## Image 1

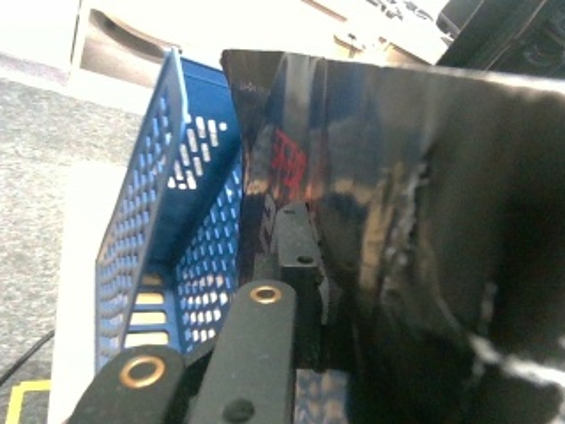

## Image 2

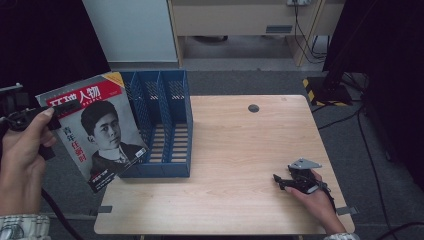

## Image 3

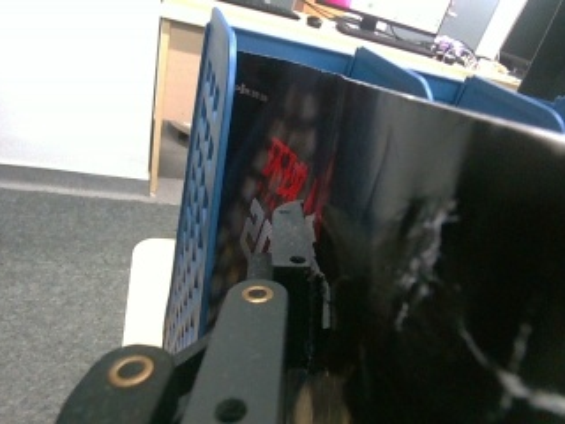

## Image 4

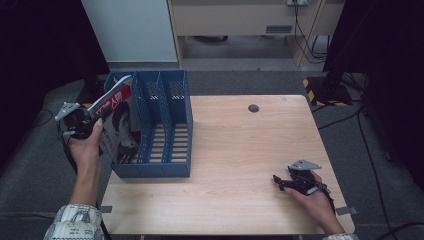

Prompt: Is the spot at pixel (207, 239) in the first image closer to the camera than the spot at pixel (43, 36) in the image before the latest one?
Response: yes

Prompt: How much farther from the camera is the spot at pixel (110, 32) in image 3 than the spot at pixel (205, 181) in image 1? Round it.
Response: 0.9 m

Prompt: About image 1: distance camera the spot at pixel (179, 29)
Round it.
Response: roughly 1.6 m

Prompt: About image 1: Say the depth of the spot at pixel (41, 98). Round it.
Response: roughly 1.4 m

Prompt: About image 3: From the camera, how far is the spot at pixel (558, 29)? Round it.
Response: roughly 1.4 m

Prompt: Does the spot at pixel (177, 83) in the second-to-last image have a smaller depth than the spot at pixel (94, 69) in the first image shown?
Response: yes

